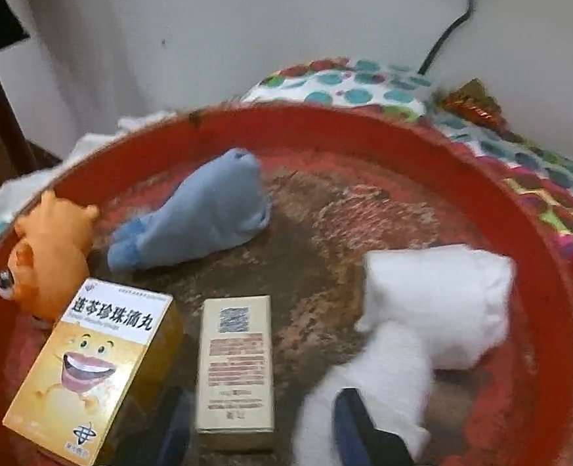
From this vantage point, how far off is pixel (384, 94)? [inches] Reply in plain English.
It's roughly 13.3 inches from the lens.
Can you see whether pixel (225, 39) or pixel (176, 375) is farther from the camera? Reply in plain English.
Pixel (225, 39) is deeper.
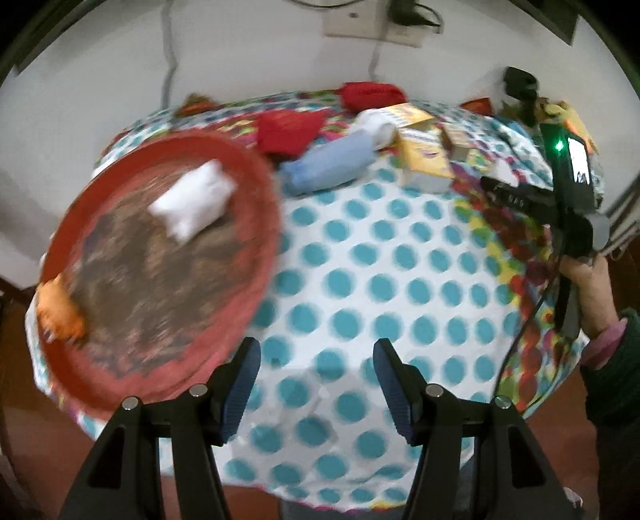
From this vantage point, how far off is pixel (185, 133)? [inches] Reply in plain English.
It's roughly 9.2 inches from the lens.
Can you see whether pixel (448, 146) or pixel (118, 356) is farther from the camera? Reply in plain English.
Pixel (448, 146) is deeper.
